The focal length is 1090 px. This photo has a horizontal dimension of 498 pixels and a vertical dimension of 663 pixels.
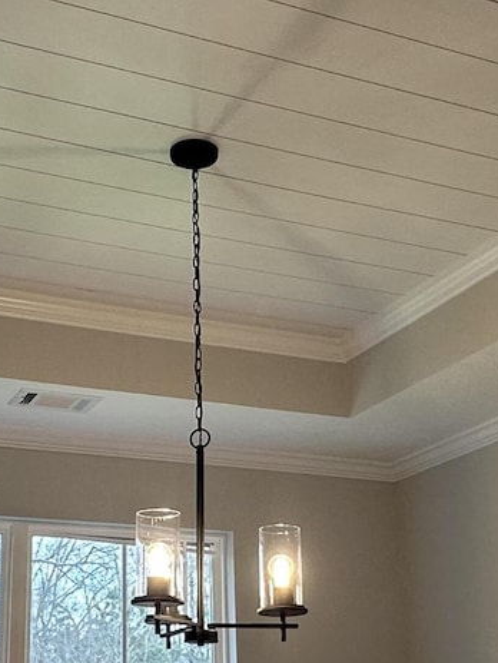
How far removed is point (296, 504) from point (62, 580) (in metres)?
0.98

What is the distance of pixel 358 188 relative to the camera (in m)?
2.86

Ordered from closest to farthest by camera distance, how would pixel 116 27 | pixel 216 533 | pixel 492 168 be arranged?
pixel 116 27
pixel 492 168
pixel 216 533

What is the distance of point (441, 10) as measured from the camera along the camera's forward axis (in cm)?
222

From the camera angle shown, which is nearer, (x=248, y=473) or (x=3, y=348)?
(x=3, y=348)

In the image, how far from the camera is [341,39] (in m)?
2.30

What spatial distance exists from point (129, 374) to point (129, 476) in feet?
2.12

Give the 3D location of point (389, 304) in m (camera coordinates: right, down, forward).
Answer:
(0.46, -0.09, 3.55)

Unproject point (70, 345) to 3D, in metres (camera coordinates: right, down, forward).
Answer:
(-0.57, 0.05, 3.45)

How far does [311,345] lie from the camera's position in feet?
12.5

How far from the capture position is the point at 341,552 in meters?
4.27

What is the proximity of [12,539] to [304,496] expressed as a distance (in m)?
1.17

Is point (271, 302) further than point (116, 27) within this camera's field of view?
Yes

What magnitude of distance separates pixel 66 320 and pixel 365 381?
105 centimetres

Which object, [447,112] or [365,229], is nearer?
[447,112]

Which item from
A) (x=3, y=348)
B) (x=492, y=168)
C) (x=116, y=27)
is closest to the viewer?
(x=116, y=27)

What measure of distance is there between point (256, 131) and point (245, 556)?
200 cm

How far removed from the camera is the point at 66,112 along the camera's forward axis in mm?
2505

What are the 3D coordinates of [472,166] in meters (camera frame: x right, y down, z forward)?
(0.56, -0.41, 2.77)

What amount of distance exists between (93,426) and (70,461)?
0.67 ft

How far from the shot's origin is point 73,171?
2732 millimetres

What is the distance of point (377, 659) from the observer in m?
4.19

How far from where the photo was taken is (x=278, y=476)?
4.26 m
